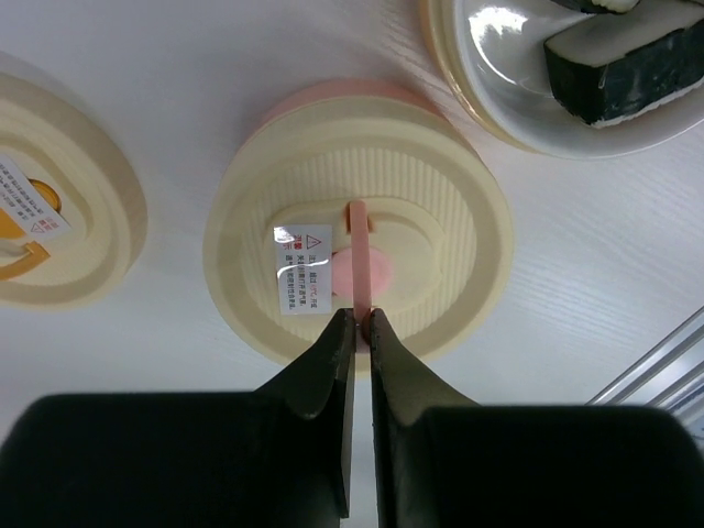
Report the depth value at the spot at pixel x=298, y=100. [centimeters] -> ~17.2 centimeters
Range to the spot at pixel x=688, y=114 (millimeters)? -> ~143 millimeters
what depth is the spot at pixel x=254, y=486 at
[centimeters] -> ~3.0 centimeters
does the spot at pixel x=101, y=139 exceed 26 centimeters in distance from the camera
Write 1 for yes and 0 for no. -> 0
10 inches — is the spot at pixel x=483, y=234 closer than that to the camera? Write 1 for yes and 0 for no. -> 1
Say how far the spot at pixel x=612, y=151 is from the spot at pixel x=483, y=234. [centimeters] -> ~5.1 centimeters
